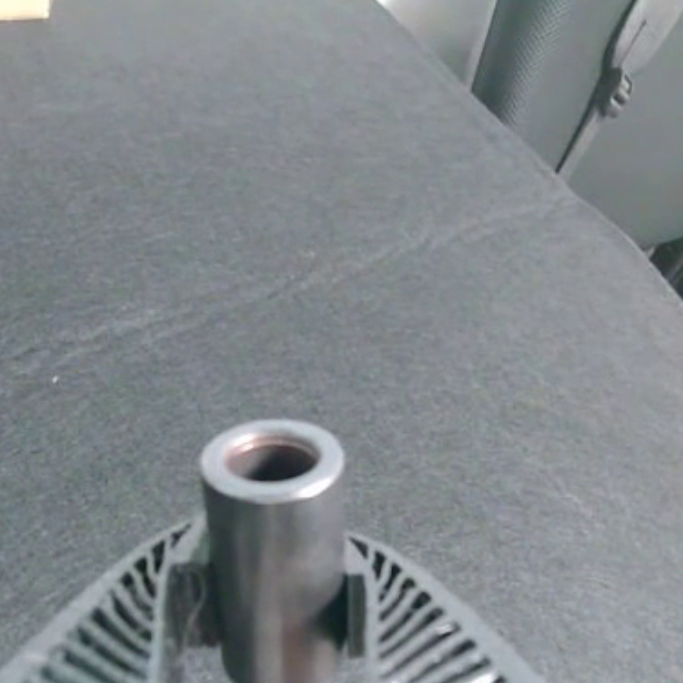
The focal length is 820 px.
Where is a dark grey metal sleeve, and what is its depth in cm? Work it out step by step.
Location: (274, 525)
Opposite edges: (210, 558), (343, 558)
Size in the image = 343 − 210 = 133 px
Actual size ≈ 2.0 cm
Distance from the camera = focal length × actual size ÷ size in the image = 820 × 2.0 ÷ 133 = 12.3 cm
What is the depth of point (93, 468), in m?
0.26
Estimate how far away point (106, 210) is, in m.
0.34
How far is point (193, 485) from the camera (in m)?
0.27
